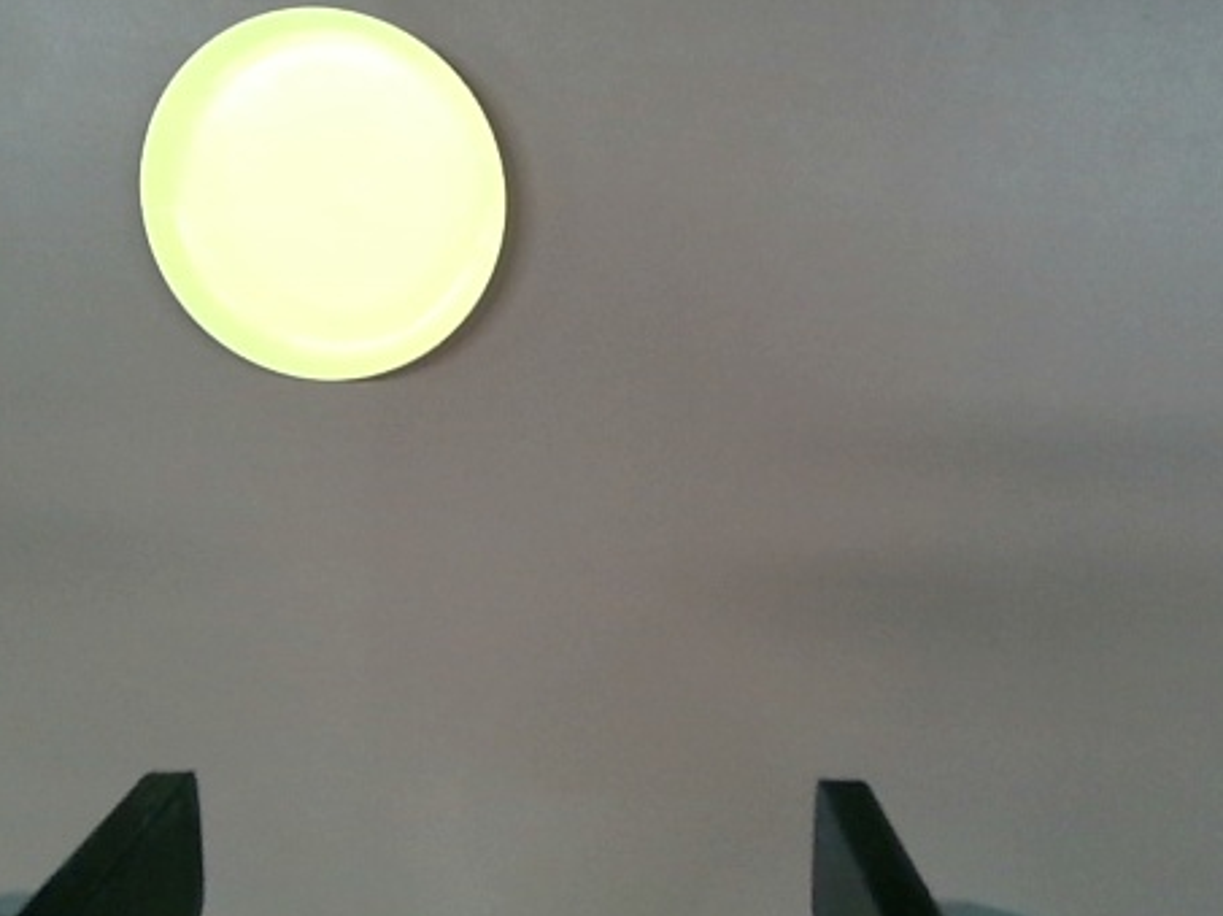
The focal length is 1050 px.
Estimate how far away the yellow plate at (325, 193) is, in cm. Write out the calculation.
Physical size ≈ 18.5 cm
Opposite edges: (322, 9), (322, 379)
Size in pixels = 379 - 9 = 370 px
Depth = focal length · physical size / size in pixels = 1050 · 18.5 / 370 = 52.5 cm
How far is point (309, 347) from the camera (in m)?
0.554
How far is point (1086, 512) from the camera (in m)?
0.581
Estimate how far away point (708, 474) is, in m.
0.576
